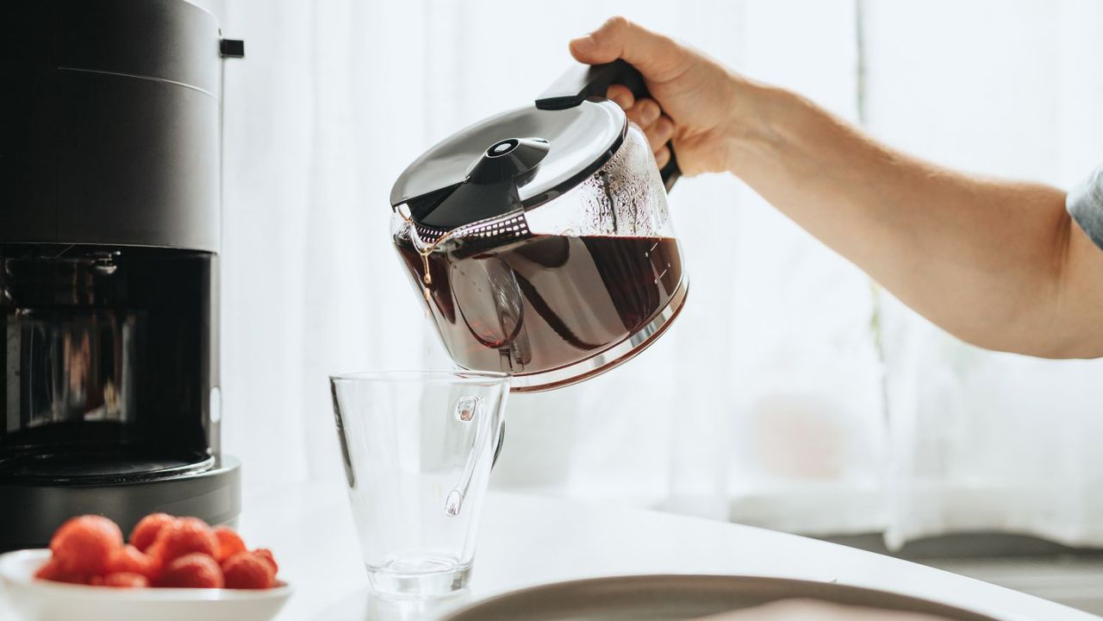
The glass coffee carafe measures 15.5 cm across.
Lengthwise, the empty glass cup comes in at around 10.7 cm.
